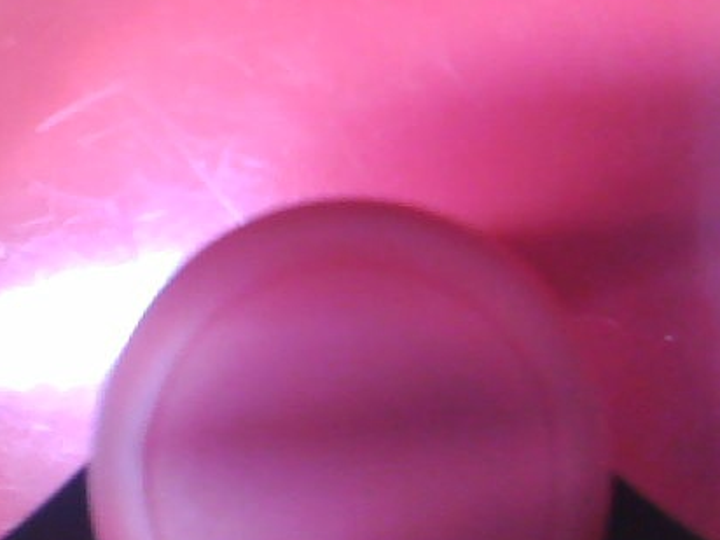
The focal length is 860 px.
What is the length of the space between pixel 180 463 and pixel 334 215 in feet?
0.080

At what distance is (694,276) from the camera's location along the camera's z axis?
14.6 centimetres

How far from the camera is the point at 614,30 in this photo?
14.5cm

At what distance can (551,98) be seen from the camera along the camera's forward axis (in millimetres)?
146

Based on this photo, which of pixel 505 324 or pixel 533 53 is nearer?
pixel 505 324

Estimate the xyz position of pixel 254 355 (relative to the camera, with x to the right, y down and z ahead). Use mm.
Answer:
(-9, 7, 71)

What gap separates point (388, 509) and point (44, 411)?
0.097 m

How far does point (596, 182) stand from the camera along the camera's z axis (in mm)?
146

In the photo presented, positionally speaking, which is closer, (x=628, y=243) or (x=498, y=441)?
(x=498, y=441)

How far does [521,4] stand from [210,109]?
0.056 m

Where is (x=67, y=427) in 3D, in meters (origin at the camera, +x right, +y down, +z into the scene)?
(-0.051, 0.027, 0.150)

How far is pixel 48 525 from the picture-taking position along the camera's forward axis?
0.260 feet

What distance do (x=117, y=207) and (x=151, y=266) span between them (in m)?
0.012

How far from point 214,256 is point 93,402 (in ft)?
0.278

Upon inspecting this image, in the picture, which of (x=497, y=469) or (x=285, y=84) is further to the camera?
(x=285, y=84)

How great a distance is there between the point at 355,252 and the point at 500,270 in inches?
0.55

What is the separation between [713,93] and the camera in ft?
0.474

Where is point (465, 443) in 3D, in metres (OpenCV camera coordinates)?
(0.008, 0.014, 0.071)

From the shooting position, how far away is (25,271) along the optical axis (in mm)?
149

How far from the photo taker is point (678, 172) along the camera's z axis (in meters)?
0.145

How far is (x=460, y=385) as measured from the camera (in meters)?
0.071
